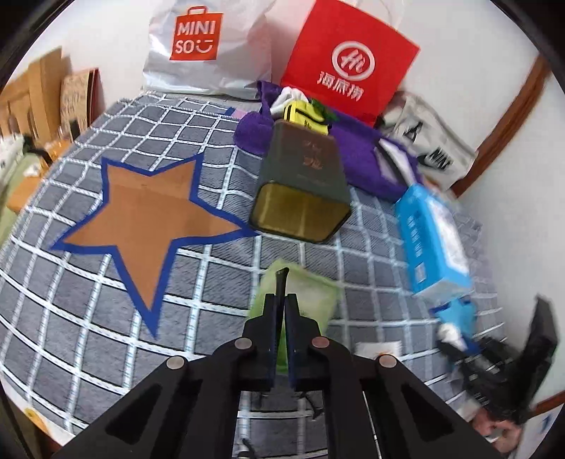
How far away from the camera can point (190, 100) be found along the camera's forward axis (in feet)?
0.946

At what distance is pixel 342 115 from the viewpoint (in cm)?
38.3

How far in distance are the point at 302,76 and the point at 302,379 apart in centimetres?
46.7

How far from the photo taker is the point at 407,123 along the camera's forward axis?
38.9 centimetres

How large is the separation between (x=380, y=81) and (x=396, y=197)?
0.260 meters

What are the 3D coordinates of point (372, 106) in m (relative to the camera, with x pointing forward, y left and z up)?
(0.366, -0.201, 0.299)

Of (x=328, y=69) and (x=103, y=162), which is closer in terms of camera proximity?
(x=103, y=162)

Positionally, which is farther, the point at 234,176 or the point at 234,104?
the point at 234,104

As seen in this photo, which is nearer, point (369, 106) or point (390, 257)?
point (390, 257)

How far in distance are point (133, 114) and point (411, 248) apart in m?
0.449

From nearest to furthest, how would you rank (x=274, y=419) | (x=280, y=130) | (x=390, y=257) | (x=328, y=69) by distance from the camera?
1. (x=274, y=419)
2. (x=280, y=130)
3. (x=390, y=257)
4. (x=328, y=69)

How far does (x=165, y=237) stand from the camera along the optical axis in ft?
0.547

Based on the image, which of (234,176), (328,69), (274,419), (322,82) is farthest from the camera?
(322,82)

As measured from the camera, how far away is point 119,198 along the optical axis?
0.548 ft

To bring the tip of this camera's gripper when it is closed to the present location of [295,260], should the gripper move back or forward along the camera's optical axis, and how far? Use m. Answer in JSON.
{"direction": "forward", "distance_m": 0.069}

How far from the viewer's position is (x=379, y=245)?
0.824ft

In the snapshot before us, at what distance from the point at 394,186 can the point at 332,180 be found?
0.550ft

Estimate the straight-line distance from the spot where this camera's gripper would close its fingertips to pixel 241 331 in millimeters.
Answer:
44

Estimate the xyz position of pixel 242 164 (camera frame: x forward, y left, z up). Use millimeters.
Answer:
(241, 44, 96)

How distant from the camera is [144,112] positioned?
0.788ft

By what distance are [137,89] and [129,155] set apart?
44.1 centimetres

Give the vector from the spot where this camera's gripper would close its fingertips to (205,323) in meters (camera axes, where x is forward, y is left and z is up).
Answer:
(0.013, 0.053, -0.022)

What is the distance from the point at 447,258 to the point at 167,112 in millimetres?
439

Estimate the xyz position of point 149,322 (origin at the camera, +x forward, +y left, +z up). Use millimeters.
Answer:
(130, 93, -56)

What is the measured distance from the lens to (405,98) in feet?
1.151

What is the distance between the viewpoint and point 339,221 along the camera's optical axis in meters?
0.188

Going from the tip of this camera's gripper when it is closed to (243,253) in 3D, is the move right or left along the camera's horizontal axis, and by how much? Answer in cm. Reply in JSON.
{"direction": "left", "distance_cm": 3.1}
